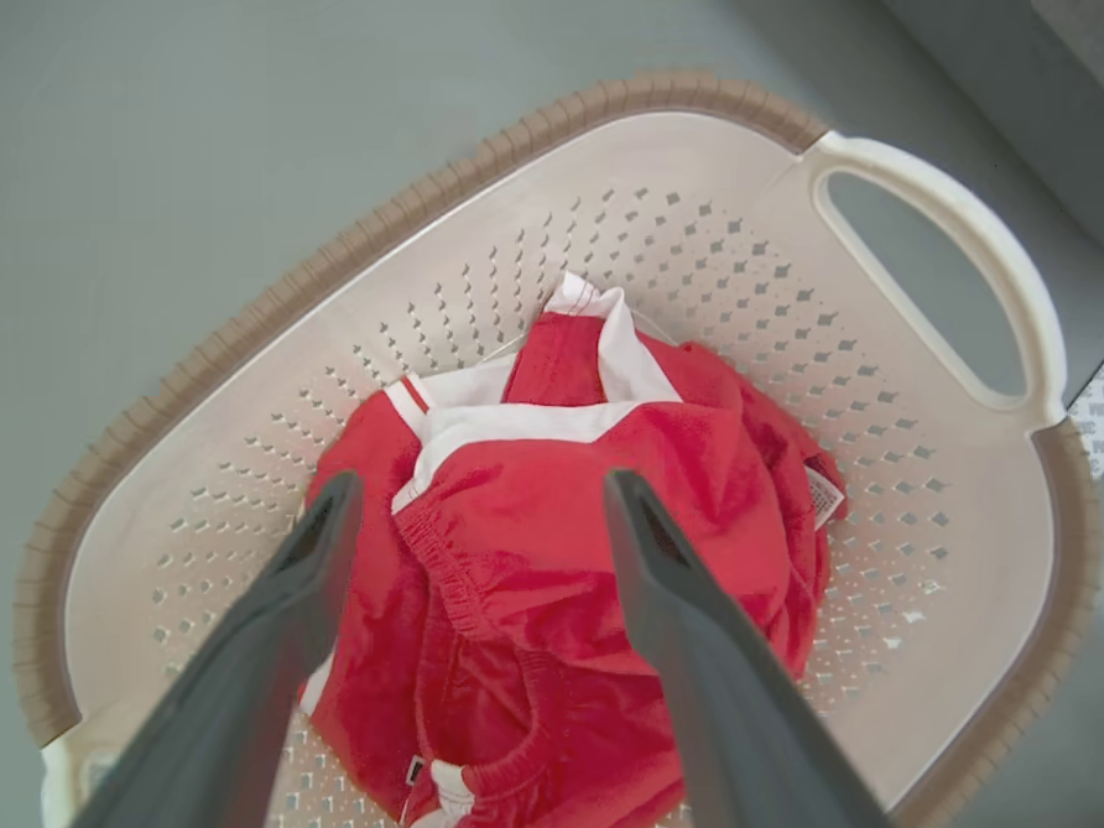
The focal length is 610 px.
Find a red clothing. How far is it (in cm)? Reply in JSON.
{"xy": [490, 682], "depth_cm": 20.2}
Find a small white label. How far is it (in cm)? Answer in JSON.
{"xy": [826, 493], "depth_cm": 24.4}
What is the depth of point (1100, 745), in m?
0.315
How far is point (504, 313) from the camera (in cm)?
24.7
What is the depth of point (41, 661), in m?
0.167
